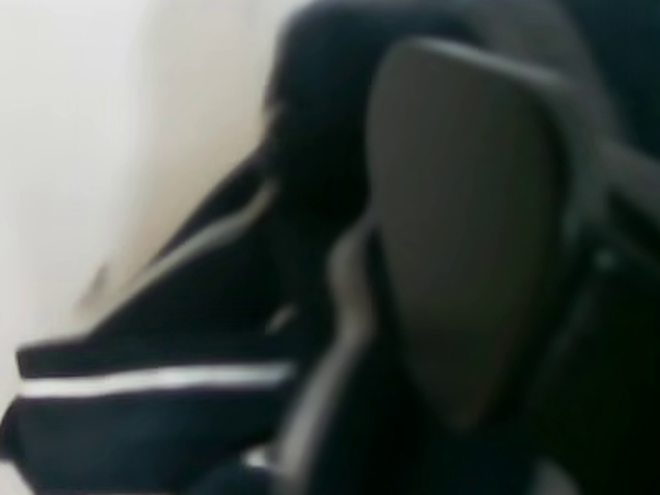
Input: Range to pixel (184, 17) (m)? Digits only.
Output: 0.224
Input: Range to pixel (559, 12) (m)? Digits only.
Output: 0.206
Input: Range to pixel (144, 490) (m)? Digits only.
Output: 0.192
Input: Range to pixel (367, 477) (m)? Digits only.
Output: 0.192
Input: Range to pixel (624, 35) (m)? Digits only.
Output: 0.203
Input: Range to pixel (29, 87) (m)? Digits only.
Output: 0.228
